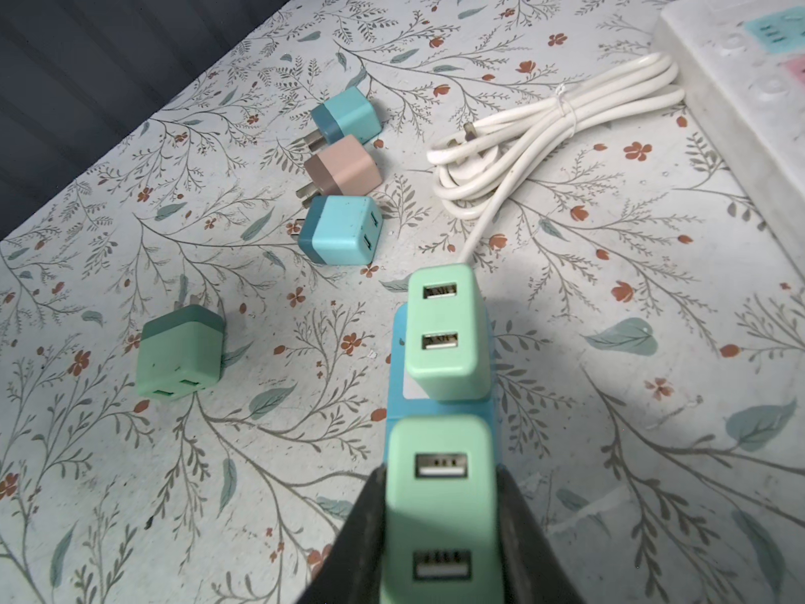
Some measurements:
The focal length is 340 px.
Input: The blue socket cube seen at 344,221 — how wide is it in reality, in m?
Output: 0.051 m
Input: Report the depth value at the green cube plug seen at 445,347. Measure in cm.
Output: 11.5 cm
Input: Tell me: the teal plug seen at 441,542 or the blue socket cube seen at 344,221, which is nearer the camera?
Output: The teal plug
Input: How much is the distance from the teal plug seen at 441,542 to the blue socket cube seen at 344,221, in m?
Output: 0.186 m
